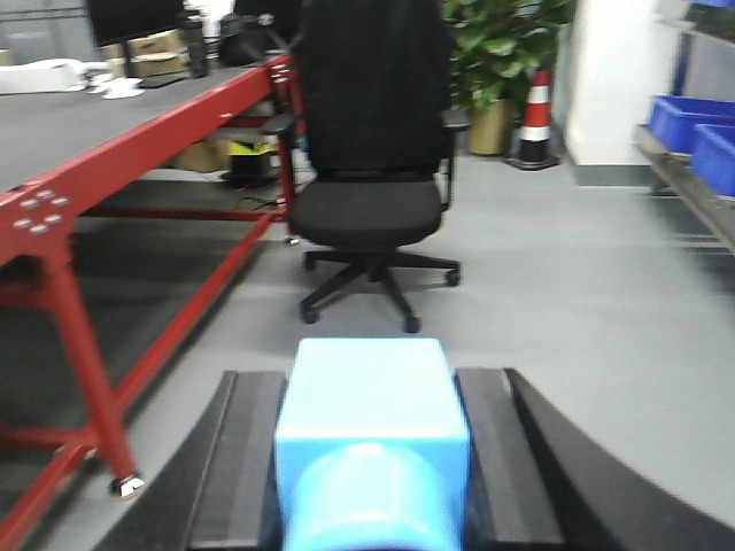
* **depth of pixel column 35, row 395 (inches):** 66.3
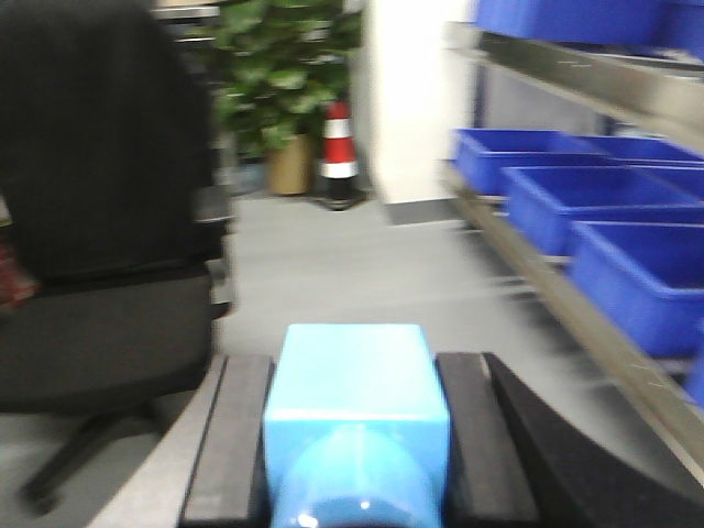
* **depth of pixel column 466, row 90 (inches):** 89.7
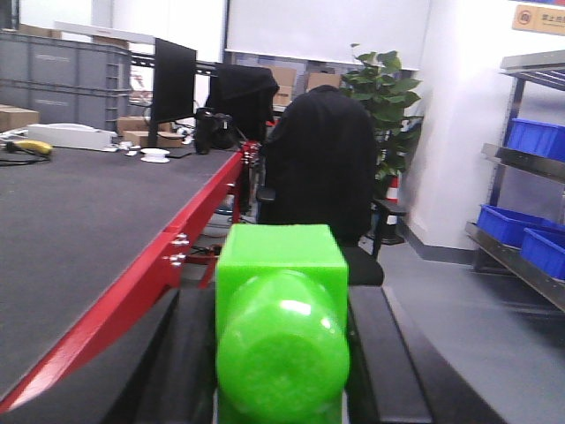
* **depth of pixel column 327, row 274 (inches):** 3.8
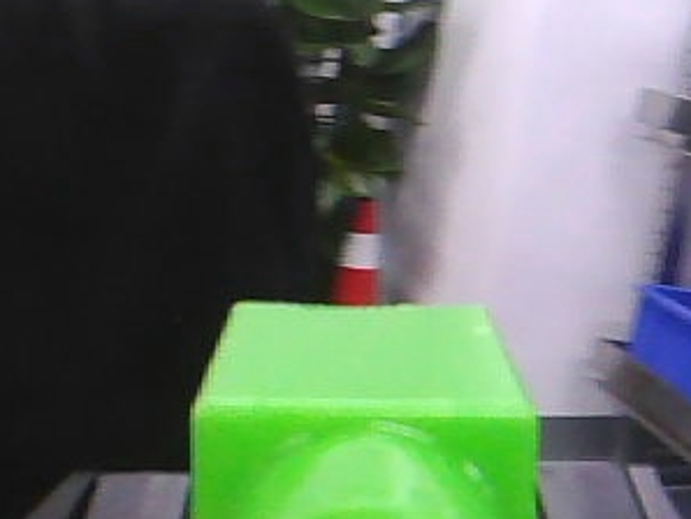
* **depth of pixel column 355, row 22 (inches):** 109.7
